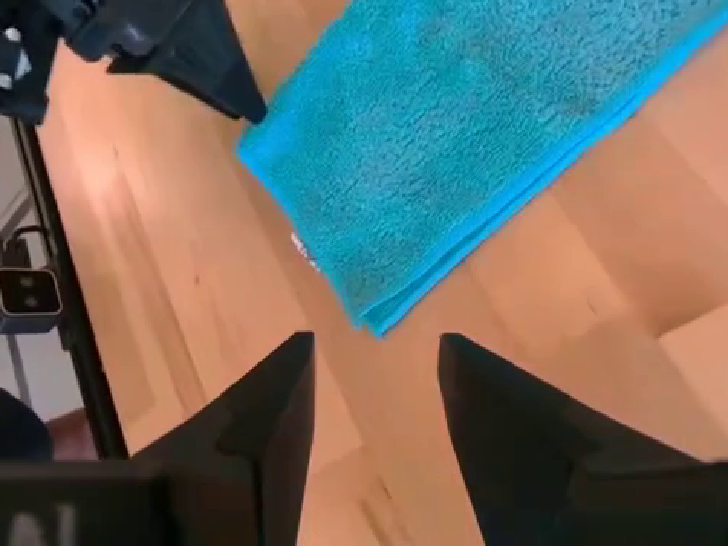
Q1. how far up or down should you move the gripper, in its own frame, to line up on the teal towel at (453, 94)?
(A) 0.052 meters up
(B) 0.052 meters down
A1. (A)

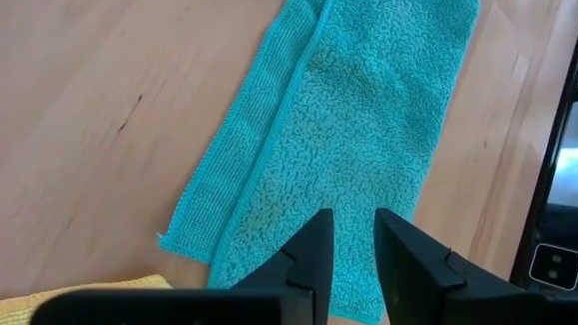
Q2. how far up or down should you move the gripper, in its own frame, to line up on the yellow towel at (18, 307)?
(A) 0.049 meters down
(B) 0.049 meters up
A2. (A)

